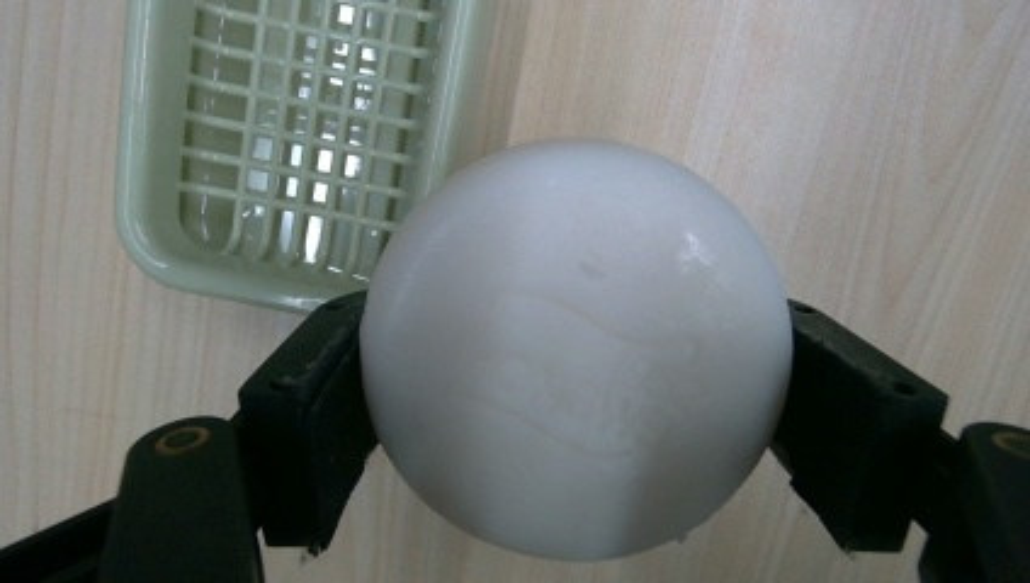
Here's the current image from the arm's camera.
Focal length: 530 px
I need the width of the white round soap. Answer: Close to 6 centimeters.
